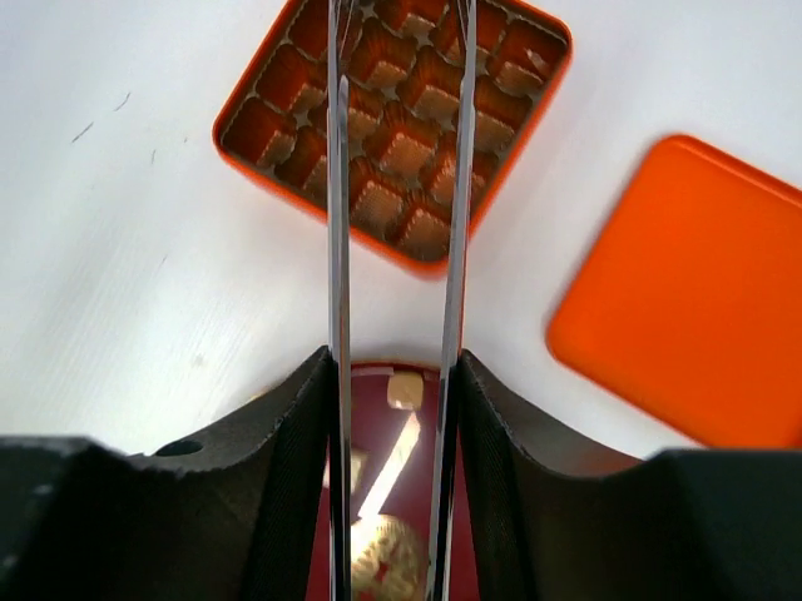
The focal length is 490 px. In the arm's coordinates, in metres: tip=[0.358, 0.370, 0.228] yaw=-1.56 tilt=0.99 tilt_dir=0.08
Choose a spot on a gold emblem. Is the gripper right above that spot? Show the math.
Gold emblem: pixel (389, 554)
Where the gripper would land: (426, 358)
Gap right in the picture: about -0.026 m
Gap up in the picture: about -0.138 m
Picture right, in the arm's axes = (cos(yaw), sin(yaw)) = (cos(-1.56), sin(-1.56)) = (0.011, -1.000)
Picture up, in the arm's axes = (-sin(yaw), cos(yaw)) = (1.000, 0.011)
Move = gap right * picture right + gap up * picture up = -0.026 * (0.011, -1.000) + (-0.138) * (1.000, 0.011) = (-0.138, 0.024) m
New position = tip + move = (0.358, 0.370) + (-0.138, 0.024) = (0.220, 0.394) m
Length of the move = sqrt((-0.138)^2 + 0.024^2) = 0.140 m
Lined up (within 0.02 m)? 0.140 >= 0.02, so no
